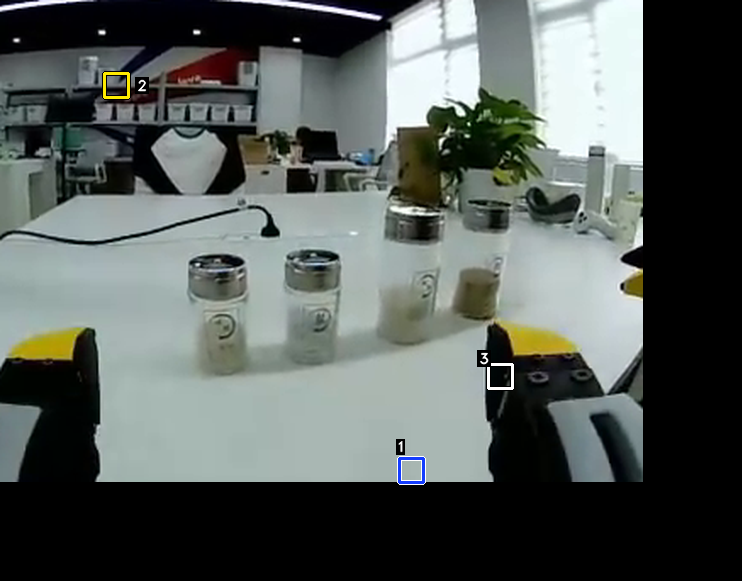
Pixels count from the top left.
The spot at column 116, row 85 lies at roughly 14 feet from the camera.
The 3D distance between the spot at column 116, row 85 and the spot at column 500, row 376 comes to 18 feet.
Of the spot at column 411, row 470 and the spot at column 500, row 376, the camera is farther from the spot at column 411, row 470.
